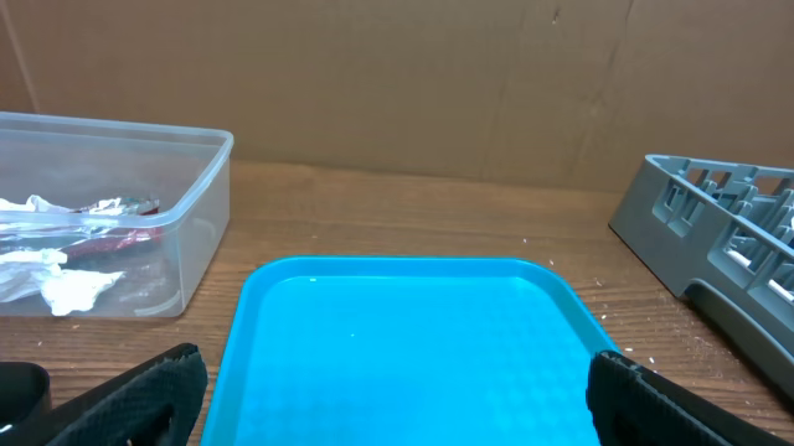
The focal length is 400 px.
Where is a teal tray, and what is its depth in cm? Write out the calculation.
Position in the image: (406, 351)
Edge pixels: (226, 351), (598, 351)
Size in pixels = 598 - 226 = 372 px
Actual size ~ 29.2 cm
Distance from the camera = focal length * actual size / size in pixels = 400 * 29.2 / 372 = 31.4 cm
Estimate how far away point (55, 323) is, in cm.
29.7
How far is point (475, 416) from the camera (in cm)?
27.2
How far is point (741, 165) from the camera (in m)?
0.524
